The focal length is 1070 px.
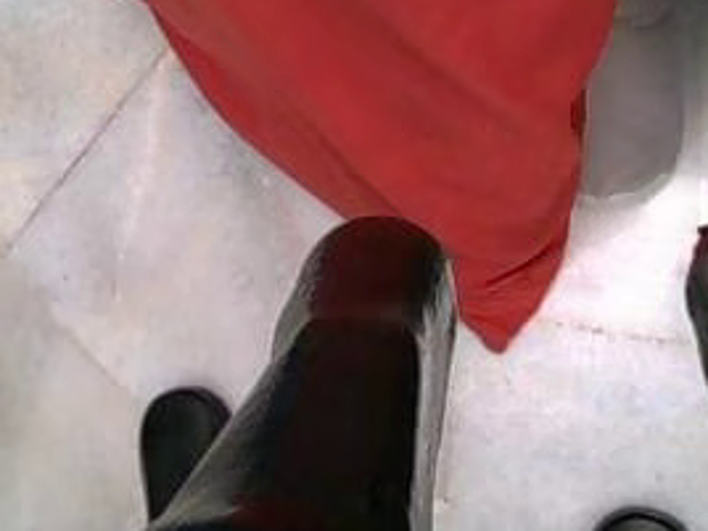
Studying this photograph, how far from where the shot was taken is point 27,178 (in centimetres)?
76.6

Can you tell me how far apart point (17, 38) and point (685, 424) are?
532 millimetres

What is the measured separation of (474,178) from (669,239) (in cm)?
24.2

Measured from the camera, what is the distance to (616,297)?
63.8cm

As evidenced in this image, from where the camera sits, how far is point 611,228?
2.104ft

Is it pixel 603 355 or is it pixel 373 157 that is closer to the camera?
pixel 373 157

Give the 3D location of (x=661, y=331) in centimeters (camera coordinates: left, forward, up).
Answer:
(-18.2, 63.0, -3.8)

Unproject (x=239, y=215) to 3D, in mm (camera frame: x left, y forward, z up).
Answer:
(77, 712, 35)

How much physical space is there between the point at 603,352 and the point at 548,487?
0.286 feet

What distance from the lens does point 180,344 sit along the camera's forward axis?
72.2 cm

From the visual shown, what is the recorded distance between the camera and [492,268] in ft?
1.888

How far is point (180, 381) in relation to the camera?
72.1 centimetres

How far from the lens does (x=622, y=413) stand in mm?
635

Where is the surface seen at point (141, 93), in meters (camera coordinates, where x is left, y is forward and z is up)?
(0.149, 0.739, 0.121)

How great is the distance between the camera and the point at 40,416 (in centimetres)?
75.3

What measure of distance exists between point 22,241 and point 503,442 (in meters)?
0.365

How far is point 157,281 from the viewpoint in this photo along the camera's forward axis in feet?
2.393

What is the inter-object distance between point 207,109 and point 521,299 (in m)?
0.253

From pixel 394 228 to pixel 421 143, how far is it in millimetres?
315
